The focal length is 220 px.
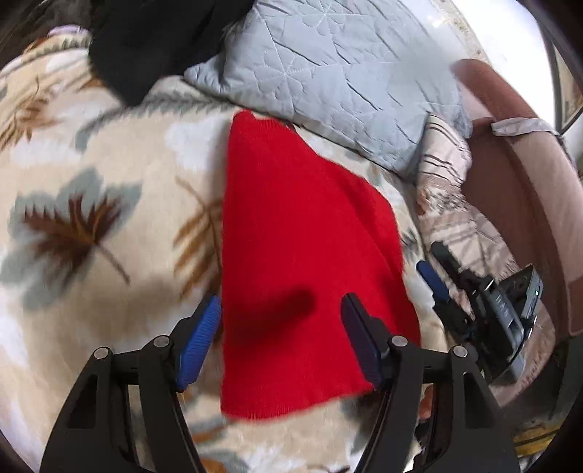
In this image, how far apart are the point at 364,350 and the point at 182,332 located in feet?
0.245

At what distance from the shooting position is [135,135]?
18.9cm

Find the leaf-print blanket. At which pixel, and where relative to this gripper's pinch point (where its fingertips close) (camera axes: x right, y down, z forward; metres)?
(91, 226), offset (-0.160, -0.045, 0.009)

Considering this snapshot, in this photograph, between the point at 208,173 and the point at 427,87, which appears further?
the point at 427,87

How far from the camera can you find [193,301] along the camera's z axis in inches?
6.50

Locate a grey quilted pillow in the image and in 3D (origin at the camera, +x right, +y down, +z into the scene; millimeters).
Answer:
(339, 79), at (89, -240, 270)

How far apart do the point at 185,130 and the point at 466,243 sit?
0.544 metres

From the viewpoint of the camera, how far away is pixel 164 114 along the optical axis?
0.713 feet

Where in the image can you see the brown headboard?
[517, 189]

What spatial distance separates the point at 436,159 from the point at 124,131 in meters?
0.537

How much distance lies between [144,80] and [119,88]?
0.141ft

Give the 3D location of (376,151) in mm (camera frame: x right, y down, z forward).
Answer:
(188, -169, 386)

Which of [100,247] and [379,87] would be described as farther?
[379,87]

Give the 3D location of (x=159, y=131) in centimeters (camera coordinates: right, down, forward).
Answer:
(-13.7, -12.0, 20.6)

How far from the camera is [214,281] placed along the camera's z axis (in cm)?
18.1

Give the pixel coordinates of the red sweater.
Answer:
(302, 262)

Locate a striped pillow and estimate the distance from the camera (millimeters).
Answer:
[448, 189], 397 millimeters

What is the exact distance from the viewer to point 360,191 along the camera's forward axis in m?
0.230

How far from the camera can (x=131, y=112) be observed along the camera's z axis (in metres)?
0.196

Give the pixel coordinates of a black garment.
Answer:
(153, 47)

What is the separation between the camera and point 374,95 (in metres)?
0.302

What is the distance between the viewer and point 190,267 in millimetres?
175

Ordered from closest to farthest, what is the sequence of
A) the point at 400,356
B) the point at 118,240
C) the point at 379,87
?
the point at 400,356
the point at 118,240
the point at 379,87
